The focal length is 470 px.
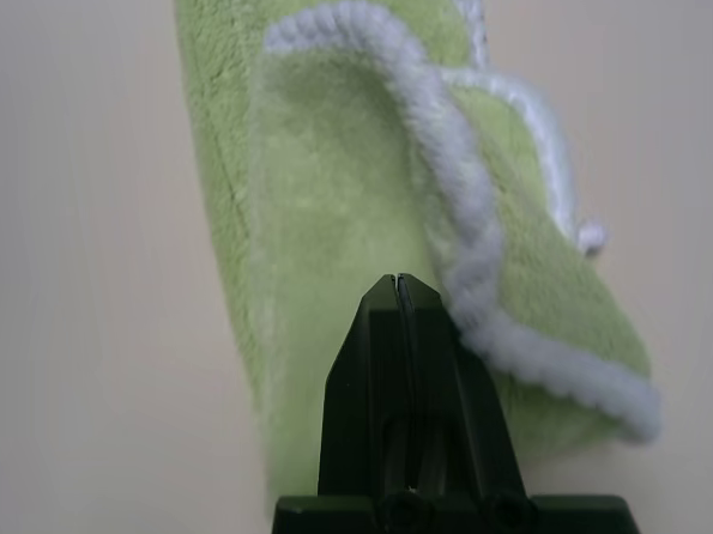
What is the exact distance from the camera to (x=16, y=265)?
0.587 ft

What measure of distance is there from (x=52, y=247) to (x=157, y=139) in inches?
2.28

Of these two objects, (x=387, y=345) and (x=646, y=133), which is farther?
(x=646, y=133)

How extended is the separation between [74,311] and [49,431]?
45 millimetres

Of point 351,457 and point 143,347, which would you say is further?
point 143,347

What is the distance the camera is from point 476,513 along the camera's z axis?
63 millimetres

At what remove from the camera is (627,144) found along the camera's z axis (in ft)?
0.537

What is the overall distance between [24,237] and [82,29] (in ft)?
0.281

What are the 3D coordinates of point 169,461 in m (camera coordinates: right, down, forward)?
(-0.068, 0.071, 0.171)

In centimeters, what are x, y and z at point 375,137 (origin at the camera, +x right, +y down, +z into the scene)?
(0.6, -3.8, 13.8)

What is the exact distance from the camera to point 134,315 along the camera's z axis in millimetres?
176

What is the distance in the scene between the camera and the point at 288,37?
0.487ft

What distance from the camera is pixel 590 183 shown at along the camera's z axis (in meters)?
0.164

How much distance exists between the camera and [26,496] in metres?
0.172

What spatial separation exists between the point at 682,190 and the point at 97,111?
21.8 cm

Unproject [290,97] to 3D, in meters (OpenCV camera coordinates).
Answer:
(-0.021, -0.053, 0.148)

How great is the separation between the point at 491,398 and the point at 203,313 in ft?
0.397

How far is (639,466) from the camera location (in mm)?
157

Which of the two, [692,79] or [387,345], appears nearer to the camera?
[387,345]

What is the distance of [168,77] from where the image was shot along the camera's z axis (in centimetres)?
18.1

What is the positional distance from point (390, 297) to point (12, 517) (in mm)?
171
